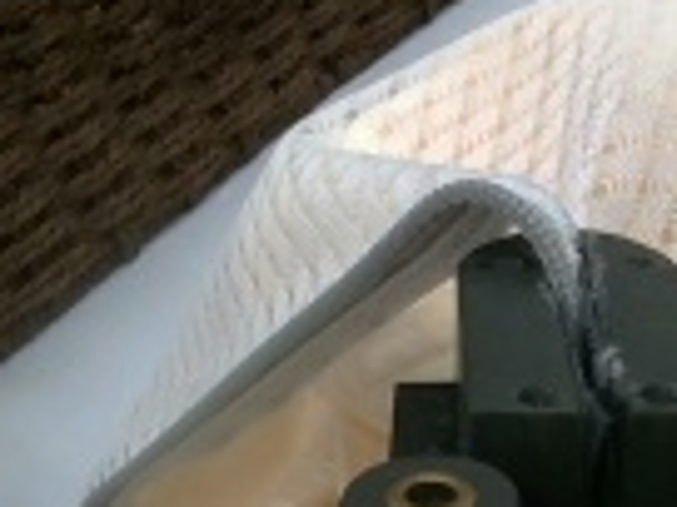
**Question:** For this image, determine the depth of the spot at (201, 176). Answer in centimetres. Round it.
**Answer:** Approx. 34 centimetres

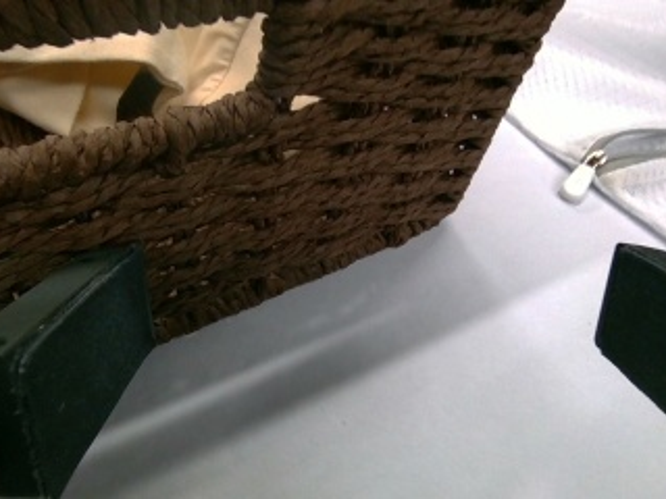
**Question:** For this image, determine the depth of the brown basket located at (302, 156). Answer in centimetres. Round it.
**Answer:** Approx. 12 centimetres

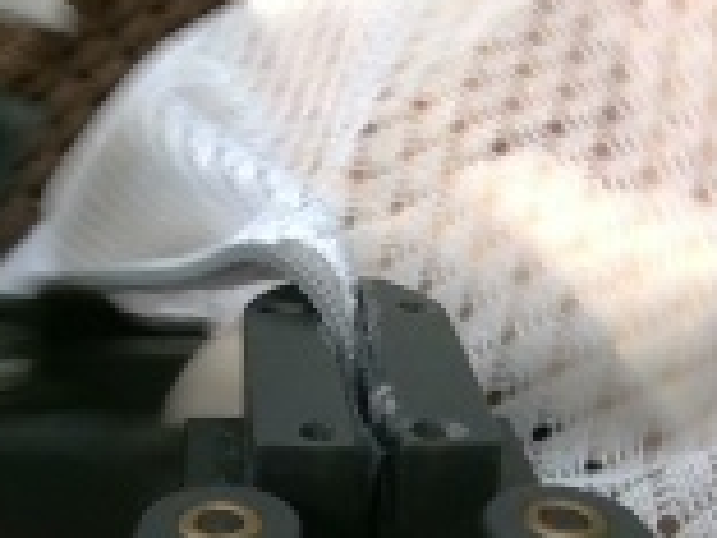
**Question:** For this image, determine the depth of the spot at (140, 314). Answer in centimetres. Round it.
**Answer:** Approx. 15 centimetres

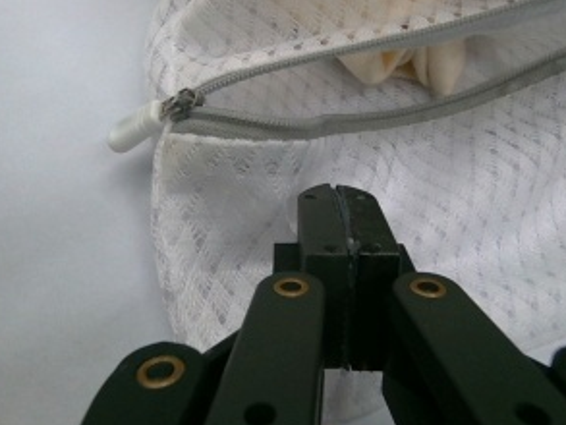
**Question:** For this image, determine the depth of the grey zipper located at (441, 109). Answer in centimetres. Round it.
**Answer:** Approx. 13 centimetres

